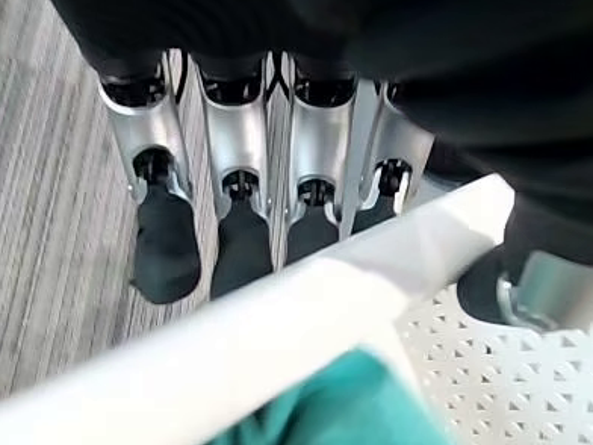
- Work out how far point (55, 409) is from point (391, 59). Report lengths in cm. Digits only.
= 6.3
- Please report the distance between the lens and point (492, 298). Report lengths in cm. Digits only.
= 10.1
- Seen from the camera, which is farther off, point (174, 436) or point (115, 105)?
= point (115, 105)
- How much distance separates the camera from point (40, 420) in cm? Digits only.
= 5.8
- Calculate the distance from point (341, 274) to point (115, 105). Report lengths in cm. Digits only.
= 7.3
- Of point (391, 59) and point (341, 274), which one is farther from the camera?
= point (341, 274)
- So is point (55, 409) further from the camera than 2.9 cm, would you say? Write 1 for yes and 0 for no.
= 1
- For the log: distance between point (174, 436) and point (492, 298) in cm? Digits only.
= 7.1
